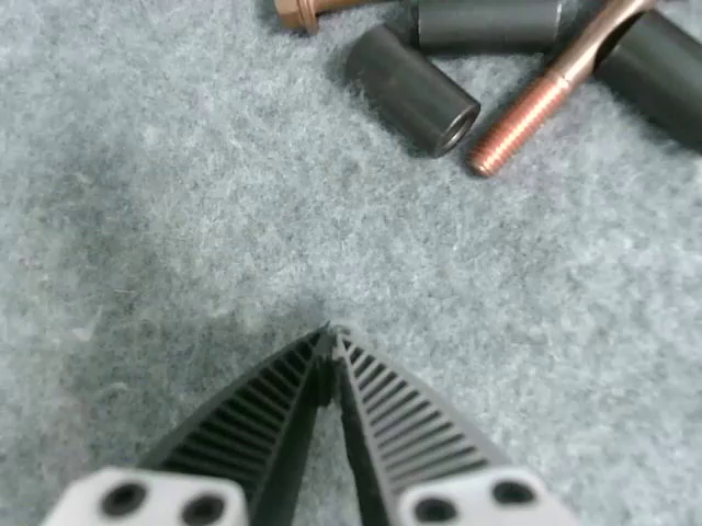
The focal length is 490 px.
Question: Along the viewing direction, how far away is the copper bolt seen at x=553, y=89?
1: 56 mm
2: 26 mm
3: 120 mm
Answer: 3

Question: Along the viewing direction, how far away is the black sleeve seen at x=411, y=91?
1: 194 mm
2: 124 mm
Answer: 2

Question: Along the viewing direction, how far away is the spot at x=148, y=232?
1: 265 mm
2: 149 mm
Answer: 2

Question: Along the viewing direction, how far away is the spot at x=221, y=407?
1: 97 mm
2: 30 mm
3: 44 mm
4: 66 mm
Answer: 1

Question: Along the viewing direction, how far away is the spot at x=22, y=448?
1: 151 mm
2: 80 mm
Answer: 1

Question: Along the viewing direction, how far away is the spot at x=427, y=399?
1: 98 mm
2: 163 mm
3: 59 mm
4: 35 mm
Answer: 1

